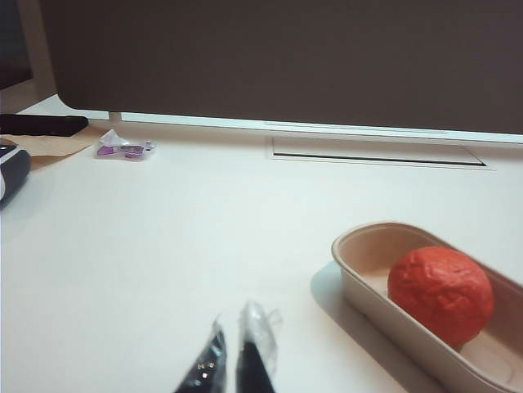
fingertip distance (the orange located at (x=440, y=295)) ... 212 millimetres
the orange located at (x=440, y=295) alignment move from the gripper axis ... right 128 millimetres and down 106 millimetres
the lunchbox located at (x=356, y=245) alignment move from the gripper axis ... right 91 millimetres and down 131 millimetres
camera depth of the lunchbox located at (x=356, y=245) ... 353 millimetres
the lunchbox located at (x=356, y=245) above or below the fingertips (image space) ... above
